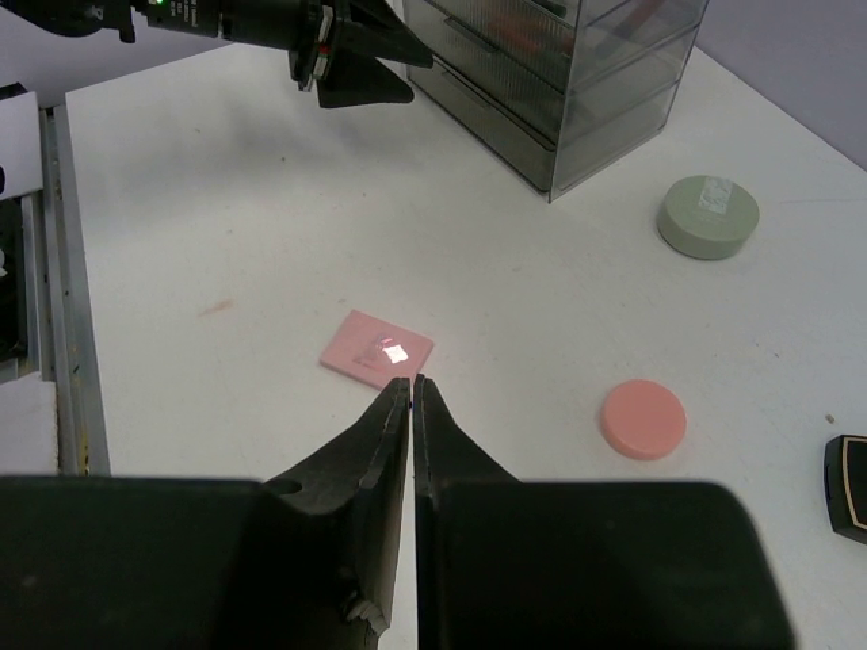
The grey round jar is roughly 7.4 cm across.
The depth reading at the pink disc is 36.2 cm.
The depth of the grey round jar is 43.7 cm.
